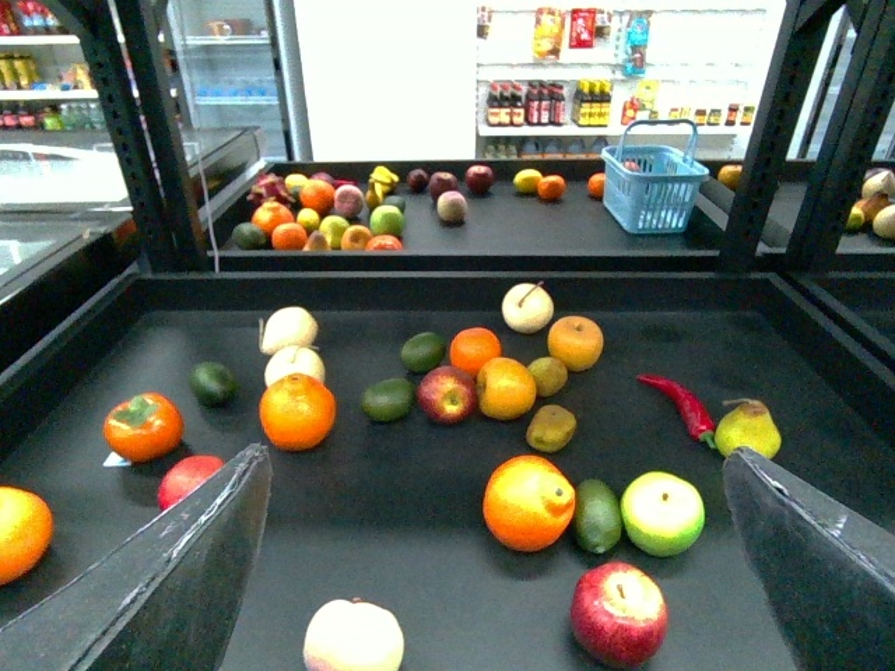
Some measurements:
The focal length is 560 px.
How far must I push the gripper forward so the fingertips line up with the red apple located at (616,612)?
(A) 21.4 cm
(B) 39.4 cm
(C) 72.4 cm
A
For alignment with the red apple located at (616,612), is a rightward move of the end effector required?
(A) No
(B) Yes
B
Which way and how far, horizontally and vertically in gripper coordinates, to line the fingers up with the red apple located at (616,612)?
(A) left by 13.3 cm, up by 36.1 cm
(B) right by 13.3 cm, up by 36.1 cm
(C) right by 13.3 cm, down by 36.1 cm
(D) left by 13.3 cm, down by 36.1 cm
C
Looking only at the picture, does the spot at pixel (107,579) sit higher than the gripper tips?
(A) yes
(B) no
B
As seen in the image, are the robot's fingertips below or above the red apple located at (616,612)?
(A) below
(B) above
B
